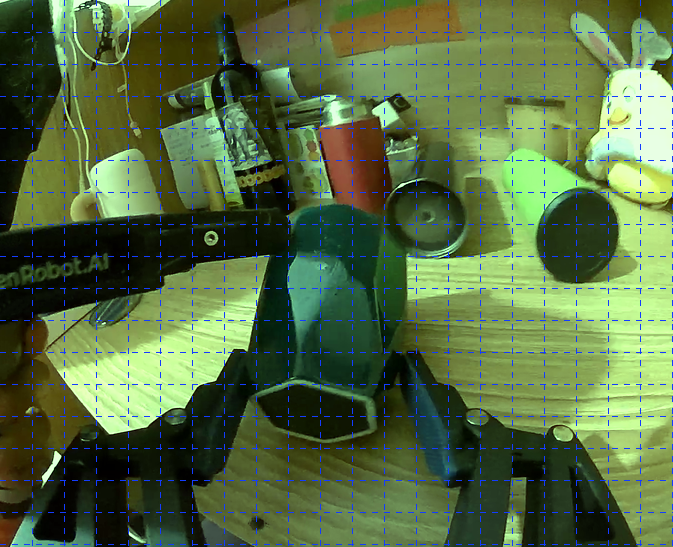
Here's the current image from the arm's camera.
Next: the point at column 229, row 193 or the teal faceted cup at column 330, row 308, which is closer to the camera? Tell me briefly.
The teal faceted cup at column 330, row 308 is nearer the lens.
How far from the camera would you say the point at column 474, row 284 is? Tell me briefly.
Close to 19 centimetres.
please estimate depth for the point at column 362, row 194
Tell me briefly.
Somewhere near 29 centimetres.
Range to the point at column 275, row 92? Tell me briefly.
About 37 centimetres from the camera.
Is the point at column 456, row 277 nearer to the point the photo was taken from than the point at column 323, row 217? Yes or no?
no
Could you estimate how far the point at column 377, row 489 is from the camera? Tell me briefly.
Around 9 centimetres.
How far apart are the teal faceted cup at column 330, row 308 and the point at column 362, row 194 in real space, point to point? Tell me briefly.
Somewhere around 21 centimetres.
